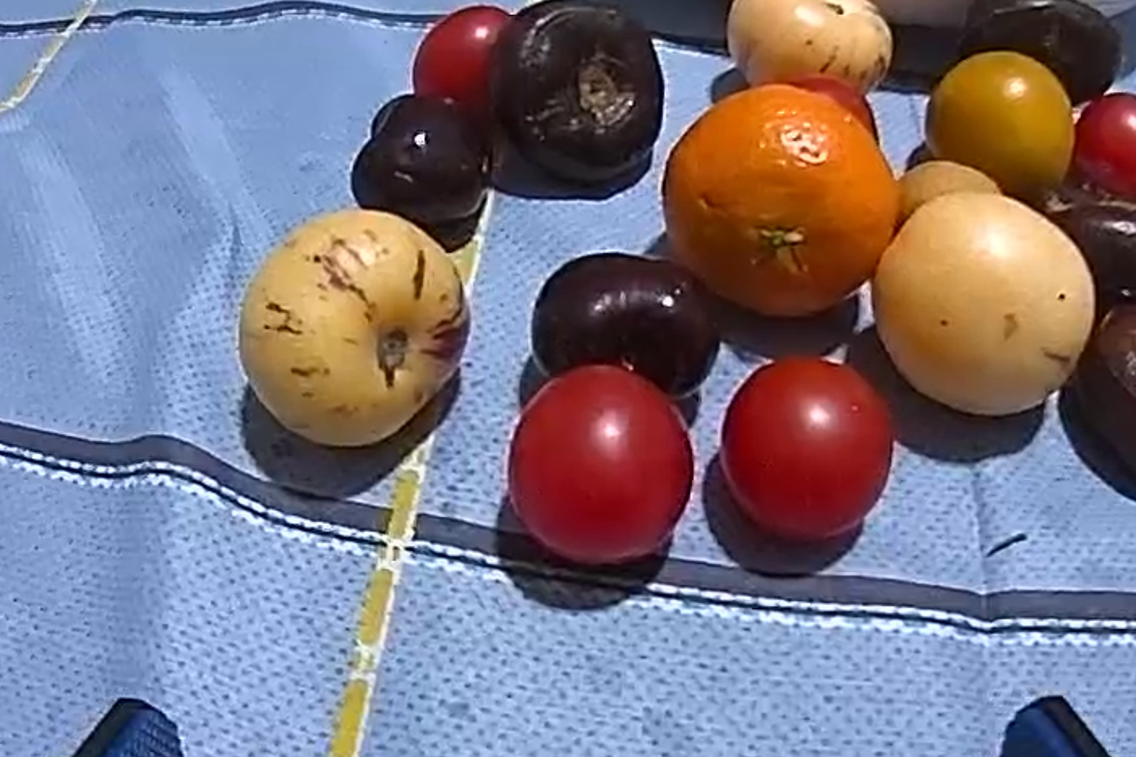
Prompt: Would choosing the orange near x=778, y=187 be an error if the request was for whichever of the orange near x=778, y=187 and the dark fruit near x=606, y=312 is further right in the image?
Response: no

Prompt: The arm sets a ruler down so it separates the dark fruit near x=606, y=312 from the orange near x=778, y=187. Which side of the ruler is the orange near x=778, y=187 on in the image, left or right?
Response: right

